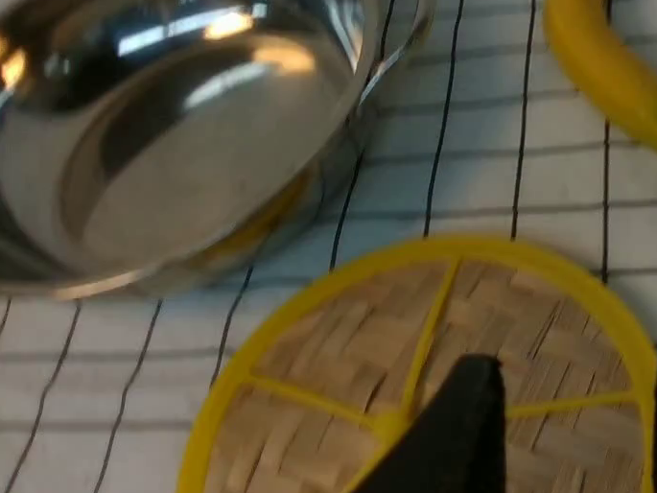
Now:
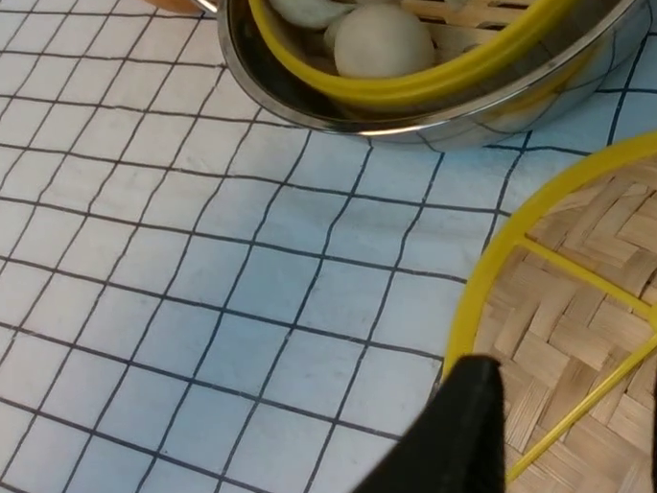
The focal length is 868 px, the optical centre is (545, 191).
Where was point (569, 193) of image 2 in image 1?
[293, 322]
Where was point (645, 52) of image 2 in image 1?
[358, 183]
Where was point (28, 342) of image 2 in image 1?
out of view
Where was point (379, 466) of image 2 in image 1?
on the gripper
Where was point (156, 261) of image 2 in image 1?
out of view
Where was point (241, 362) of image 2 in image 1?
out of view
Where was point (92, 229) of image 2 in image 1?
out of view
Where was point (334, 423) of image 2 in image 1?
out of view
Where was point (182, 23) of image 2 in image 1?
out of view
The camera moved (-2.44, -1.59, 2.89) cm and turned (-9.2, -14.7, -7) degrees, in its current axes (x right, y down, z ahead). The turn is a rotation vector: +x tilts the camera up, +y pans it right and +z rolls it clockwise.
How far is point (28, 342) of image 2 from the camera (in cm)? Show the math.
Same point in image 1: out of view, so can't triangulate
Estimated depth: about 51.9 cm
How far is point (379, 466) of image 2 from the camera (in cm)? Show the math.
Same point in image 1: it moves with the camera, so can't triangulate
Estimated depth: about 8.7 cm
